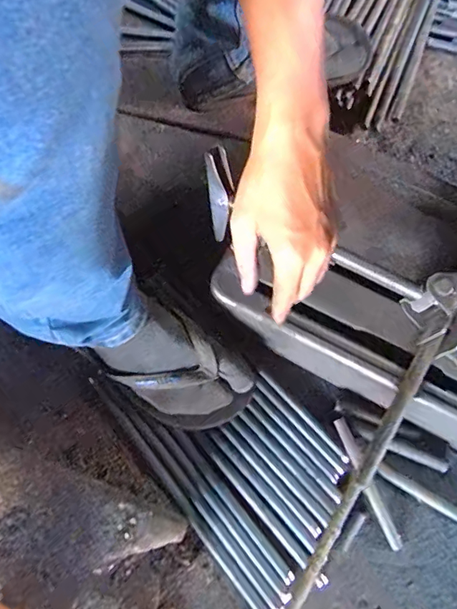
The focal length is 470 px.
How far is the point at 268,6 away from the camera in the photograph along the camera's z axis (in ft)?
0.981

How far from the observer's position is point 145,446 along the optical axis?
0.517 m

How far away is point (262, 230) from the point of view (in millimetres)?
349

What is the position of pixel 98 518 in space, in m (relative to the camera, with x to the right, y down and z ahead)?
(-0.123, 0.202, 0.448)

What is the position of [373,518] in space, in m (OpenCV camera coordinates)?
(0.151, 0.222, 0.493)

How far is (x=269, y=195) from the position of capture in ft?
1.110

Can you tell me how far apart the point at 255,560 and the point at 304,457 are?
114mm

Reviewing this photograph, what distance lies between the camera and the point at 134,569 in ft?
1.457

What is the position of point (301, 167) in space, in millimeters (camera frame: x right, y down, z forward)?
(51, -95, 328)

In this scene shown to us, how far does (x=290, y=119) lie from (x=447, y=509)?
42.7cm

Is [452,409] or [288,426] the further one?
[288,426]

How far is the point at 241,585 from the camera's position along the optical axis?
0.475 meters

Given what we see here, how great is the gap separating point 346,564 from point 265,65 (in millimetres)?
467

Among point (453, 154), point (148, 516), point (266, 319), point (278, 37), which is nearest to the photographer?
point (278, 37)

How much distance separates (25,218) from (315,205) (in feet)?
0.735

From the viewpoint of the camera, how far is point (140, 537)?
444mm

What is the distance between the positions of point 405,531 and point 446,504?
0.172 feet

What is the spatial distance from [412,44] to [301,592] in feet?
2.390

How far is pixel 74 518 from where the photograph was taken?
1.469 ft

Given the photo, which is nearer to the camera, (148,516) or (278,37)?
(278,37)

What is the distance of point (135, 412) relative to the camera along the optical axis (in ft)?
1.731

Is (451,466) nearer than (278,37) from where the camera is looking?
No

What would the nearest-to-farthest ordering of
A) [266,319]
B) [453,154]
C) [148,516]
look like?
[148,516], [266,319], [453,154]
